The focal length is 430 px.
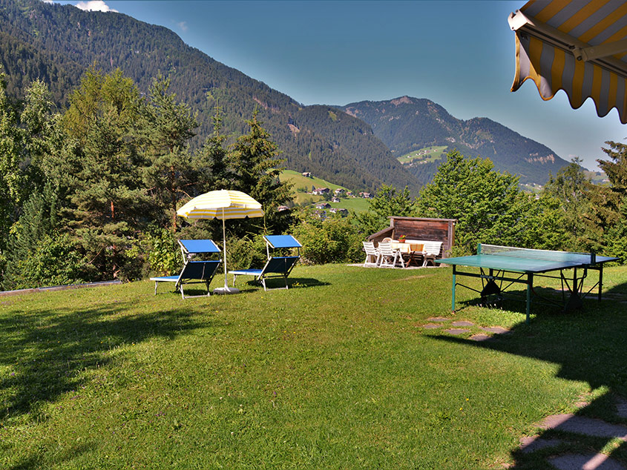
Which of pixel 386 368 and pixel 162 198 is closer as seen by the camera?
pixel 386 368

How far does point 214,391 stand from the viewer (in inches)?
160

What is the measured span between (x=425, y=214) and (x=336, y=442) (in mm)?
32985

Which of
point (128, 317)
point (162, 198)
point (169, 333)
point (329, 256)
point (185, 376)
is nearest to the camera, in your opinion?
point (185, 376)

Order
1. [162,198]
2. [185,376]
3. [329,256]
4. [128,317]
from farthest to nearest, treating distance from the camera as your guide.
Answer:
[162,198]
[329,256]
[128,317]
[185,376]

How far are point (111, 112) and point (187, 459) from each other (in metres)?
29.3

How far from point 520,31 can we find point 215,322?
557 centimetres

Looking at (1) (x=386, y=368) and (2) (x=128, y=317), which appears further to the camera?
(2) (x=128, y=317)

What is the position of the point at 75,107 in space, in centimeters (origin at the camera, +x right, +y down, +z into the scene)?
(-2104, -1131, 3724)

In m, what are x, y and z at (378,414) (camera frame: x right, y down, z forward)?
(0.54, 1.49, 3.60)

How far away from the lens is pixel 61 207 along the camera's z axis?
26746 mm

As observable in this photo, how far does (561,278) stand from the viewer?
25.9ft

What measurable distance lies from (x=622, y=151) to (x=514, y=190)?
7743mm

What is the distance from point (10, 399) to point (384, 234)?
576 inches

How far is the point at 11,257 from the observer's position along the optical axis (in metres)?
22.3

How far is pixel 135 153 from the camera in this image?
92.8ft

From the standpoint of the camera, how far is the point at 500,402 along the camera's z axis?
381 centimetres

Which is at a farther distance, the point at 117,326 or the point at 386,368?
the point at 117,326

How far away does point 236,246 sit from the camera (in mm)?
18433

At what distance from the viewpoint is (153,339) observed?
5726 millimetres

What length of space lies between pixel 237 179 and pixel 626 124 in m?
25.6

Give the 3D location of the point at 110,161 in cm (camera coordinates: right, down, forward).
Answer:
(-1293, -467, 2699)

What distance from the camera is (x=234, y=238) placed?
23232mm
